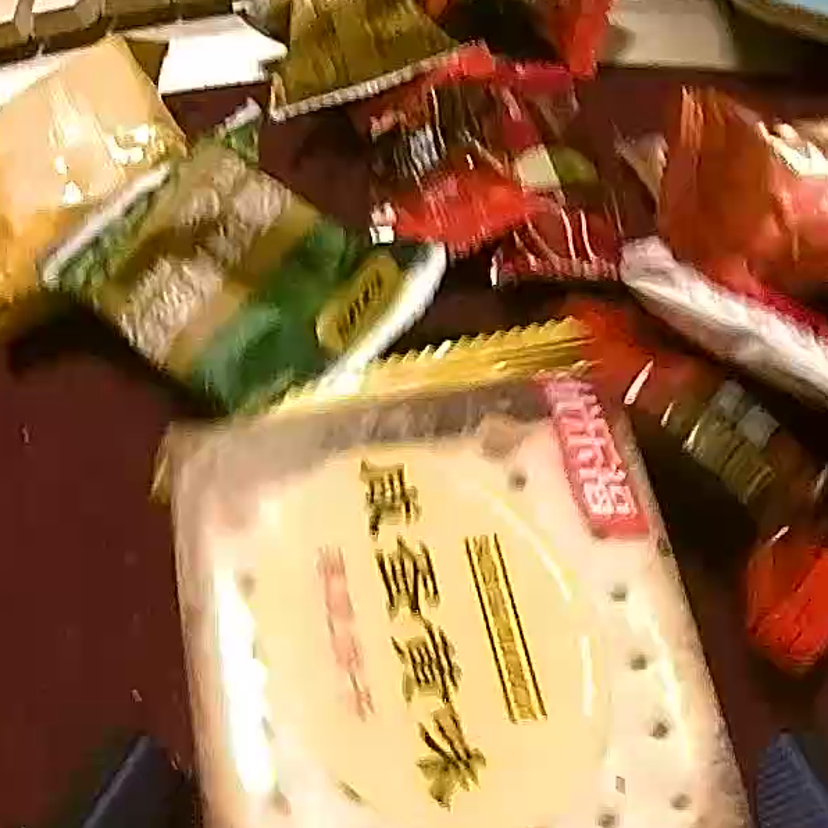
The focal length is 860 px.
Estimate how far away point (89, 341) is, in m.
0.162
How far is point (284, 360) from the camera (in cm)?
14.2
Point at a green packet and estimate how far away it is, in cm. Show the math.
Position in the image: (206, 259)
Opposite edges: (167, 372), (301, 198)
Size in pixels = √((301 - 167)² + (372 - 198)²) = 220 px
Real size ≈ 3.7 cm
Distance = focal length · real size / size in pixels = 860 · 3.7 / 220 = 14.5 cm
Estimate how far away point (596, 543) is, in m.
0.114
